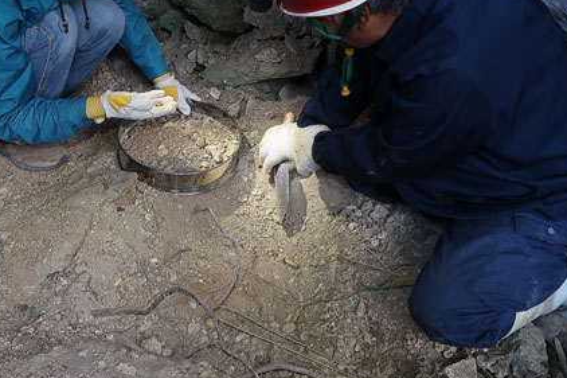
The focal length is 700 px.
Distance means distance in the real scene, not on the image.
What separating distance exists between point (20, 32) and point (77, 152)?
0.75 metres

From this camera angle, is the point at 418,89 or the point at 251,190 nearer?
the point at 418,89

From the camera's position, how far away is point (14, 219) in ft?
9.93

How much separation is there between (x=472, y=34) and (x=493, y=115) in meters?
0.28

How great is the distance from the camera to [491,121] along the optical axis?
2.30m

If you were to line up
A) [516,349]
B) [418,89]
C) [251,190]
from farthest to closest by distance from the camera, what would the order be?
1. [251,190]
2. [516,349]
3. [418,89]

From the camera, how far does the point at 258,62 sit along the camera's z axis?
12.1ft

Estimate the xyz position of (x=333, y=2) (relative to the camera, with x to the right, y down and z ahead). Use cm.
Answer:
(16, -59, 216)

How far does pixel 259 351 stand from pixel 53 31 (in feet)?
5.31

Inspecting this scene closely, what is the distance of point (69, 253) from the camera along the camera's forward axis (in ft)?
9.46

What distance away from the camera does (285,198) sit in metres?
3.07

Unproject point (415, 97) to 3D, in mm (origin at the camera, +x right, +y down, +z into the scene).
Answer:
(429, -299, 2280)

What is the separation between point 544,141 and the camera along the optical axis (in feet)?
8.13

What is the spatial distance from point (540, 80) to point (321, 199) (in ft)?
3.88

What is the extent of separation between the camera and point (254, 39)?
146 inches

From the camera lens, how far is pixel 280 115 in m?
3.68

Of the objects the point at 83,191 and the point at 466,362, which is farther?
the point at 83,191

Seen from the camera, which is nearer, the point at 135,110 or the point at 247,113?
the point at 135,110

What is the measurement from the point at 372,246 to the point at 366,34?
1097 mm

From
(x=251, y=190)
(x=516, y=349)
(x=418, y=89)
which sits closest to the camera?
(x=418, y=89)

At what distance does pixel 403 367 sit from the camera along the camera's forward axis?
2.68 metres

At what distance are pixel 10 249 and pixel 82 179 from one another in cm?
51

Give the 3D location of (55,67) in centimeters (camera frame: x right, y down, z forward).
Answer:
(-104, -55, 309)
